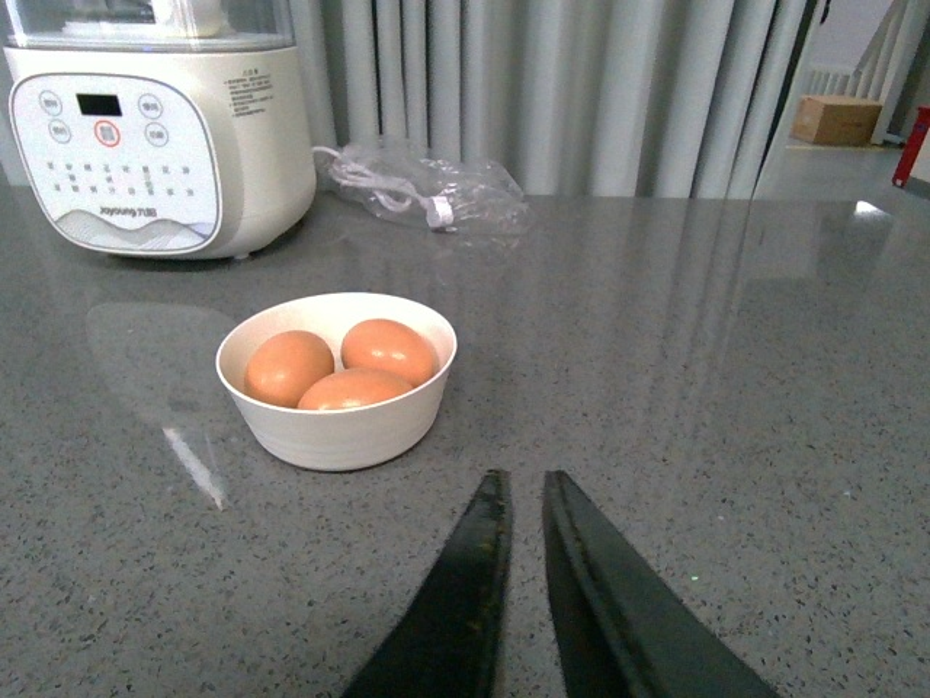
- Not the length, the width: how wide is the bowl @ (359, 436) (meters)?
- 0.105 meters
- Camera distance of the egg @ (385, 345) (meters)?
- 0.306 meters
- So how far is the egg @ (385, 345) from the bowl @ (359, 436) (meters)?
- 0.064 meters
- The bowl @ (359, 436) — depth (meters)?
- 0.259 meters
